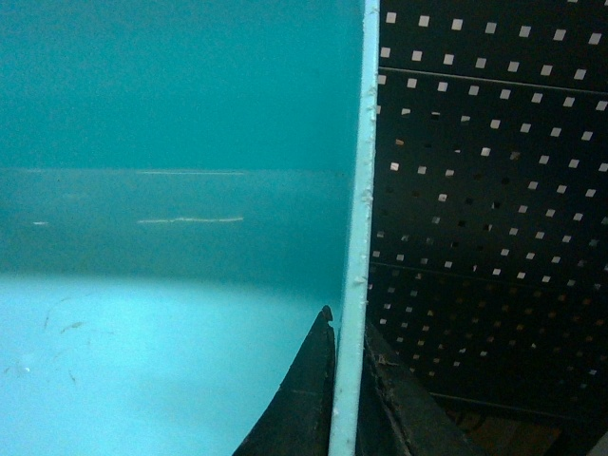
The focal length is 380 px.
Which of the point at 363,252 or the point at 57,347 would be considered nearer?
the point at 363,252

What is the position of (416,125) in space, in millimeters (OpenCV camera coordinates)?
(140, -147, 500)

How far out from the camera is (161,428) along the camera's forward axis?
0.148m

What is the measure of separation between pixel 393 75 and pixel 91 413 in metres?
0.444

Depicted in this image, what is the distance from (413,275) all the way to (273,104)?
53.7 cm

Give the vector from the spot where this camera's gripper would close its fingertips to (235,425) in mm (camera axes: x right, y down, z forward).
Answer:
(-38, 50, 45)

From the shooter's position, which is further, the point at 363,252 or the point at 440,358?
the point at 440,358

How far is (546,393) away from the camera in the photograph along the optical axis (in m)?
0.654

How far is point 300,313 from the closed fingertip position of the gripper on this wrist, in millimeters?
62

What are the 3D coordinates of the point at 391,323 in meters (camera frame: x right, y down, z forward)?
(0.153, 0.163, 0.715)

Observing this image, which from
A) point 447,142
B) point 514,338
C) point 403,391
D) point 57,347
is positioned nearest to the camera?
point 403,391

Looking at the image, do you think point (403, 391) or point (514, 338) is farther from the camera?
point (514, 338)

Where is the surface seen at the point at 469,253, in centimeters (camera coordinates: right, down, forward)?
(24.8, 2.6, 59.0)

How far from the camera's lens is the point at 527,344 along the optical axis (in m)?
0.625

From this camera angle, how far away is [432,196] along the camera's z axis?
1.869 ft

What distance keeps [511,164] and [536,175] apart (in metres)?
0.040

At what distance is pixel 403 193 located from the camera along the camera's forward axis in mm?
569

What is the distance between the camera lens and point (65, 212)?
0.189 meters

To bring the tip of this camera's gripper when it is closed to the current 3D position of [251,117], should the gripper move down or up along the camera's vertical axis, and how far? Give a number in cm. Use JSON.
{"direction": "up", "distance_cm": 7.6}

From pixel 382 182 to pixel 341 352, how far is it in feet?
1.678

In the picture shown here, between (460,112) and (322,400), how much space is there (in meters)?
0.491

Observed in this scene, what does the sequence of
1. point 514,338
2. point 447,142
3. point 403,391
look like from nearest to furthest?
1. point 403,391
2. point 447,142
3. point 514,338

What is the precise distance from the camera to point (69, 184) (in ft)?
0.633

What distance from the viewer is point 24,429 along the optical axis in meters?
0.154

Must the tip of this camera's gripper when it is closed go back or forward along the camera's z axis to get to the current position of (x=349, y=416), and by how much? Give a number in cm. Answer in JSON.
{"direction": "back", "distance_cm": 4.1}

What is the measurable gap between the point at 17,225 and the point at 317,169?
0.152 metres

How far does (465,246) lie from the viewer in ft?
1.933
